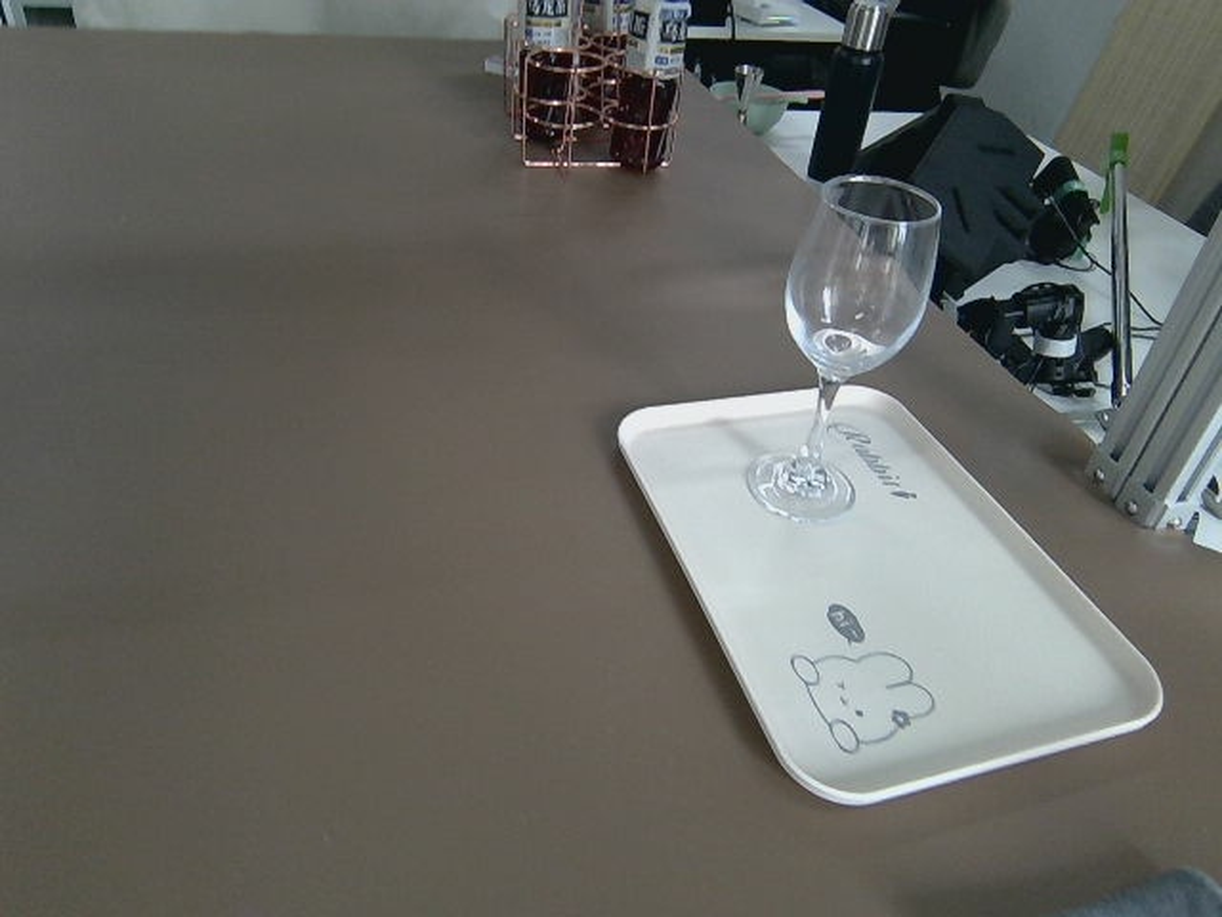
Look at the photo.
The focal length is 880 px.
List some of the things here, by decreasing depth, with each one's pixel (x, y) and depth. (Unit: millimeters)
1. metal jigger: [749, 77], 1389 mm
2. dark bottle: [856, 65], 1249 mm
3. dark bottle: [610, 50], 1054 mm
4. copper wire bottle rack: [560, 104], 1046 mm
5. dark bottle: [548, 56], 1024 mm
6. dark bottle: [646, 107], 986 mm
7. white rectangular tray: [915, 639], 491 mm
8. clear wine glass: [862, 270], 458 mm

